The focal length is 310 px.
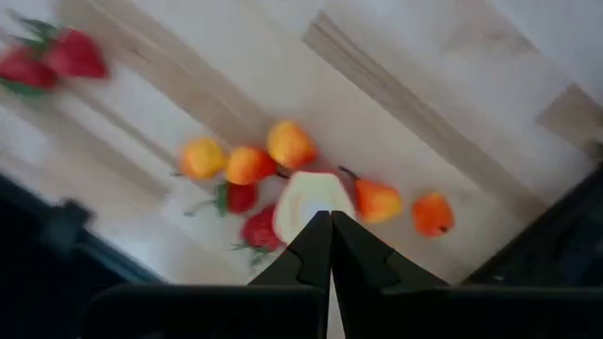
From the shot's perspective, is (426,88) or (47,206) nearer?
(426,88)

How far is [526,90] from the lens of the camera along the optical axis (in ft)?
0.659

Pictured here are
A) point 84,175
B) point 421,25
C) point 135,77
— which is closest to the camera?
point 421,25

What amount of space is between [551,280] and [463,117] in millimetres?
121

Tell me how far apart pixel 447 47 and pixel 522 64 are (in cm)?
5.0

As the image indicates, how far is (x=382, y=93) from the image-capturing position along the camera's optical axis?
0.688 feet

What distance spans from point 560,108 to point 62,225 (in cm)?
38.8

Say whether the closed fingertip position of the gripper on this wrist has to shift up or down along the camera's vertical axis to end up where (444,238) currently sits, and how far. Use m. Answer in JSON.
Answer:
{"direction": "down", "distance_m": 0.034}

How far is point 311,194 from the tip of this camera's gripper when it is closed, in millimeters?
98

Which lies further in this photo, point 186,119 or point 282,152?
point 186,119

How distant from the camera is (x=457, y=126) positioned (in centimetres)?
21.2

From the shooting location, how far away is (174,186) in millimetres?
245

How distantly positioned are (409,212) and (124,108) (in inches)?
9.03

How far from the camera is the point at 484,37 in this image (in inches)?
7.63

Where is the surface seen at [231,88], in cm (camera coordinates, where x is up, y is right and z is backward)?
(5.9, -5.1, -21.8)

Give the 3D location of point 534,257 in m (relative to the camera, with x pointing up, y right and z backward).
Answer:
(-0.059, 0.160, -0.209)

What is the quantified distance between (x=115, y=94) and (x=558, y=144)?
1.045 feet

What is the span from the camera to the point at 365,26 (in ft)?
0.651

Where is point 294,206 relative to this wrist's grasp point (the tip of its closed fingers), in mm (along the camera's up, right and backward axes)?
(-6, -16, -102)

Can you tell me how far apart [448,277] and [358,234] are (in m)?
0.205

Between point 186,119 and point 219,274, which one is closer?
point 186,119

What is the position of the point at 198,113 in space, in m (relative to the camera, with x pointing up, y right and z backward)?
(0.043, -0.077, -0.225)

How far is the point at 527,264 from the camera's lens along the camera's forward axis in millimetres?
211

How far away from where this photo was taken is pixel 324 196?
206 millimetres

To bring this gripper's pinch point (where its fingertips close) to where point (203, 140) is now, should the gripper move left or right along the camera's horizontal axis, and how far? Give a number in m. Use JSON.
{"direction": "left", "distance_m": 0.079}

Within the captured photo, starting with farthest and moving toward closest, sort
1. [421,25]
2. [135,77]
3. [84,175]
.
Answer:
[84,175] > [135,77] > [421,25]

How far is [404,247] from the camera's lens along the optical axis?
0.243m
